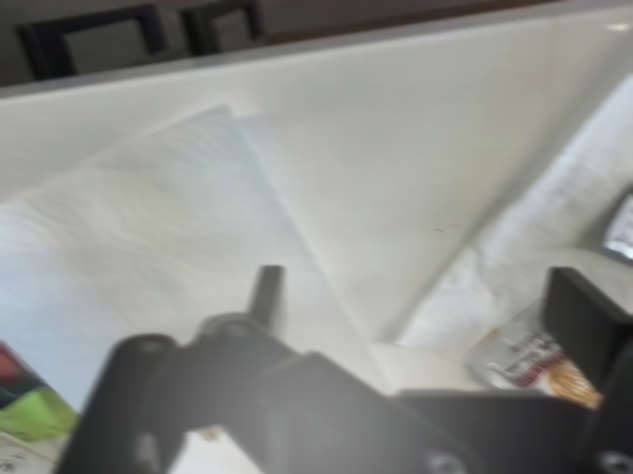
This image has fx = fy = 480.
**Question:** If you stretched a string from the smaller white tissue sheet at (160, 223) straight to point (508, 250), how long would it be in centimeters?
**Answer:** 17.4 cm.

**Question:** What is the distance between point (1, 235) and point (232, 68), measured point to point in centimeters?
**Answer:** 14.7 cm.

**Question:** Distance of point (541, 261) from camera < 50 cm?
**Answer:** Yes.

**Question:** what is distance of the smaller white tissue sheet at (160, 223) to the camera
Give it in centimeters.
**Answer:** 23.9 cm.

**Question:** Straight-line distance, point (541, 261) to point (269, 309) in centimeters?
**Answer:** 17.4 cm.

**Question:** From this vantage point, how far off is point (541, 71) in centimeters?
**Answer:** 19.9 cm.

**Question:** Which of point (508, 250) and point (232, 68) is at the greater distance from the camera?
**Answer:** Point (508, 250).

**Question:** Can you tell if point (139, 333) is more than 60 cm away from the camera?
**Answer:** No.

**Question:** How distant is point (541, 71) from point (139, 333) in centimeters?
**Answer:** 23.8 cm.

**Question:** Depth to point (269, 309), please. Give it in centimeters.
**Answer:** 12.9 cm.

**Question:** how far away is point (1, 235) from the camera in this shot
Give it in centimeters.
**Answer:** 24.3 cm.

